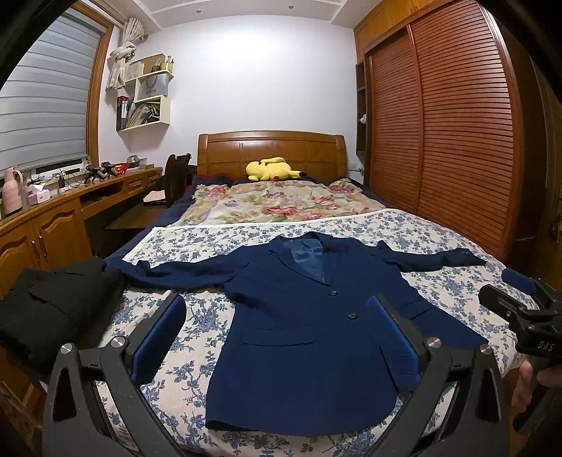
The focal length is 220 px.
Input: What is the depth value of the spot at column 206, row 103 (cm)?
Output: approximately 174.7 centimetres
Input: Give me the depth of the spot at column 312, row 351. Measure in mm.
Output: approximately 325 millimetres
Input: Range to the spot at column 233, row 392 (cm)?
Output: approximately 24.8 centimetres
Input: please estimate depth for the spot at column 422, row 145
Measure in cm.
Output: approximately 98.7 centimetres
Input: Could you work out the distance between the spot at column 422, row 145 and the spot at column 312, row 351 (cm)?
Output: approximately 129.0 centimetres
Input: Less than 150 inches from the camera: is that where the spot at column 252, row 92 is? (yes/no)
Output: yes
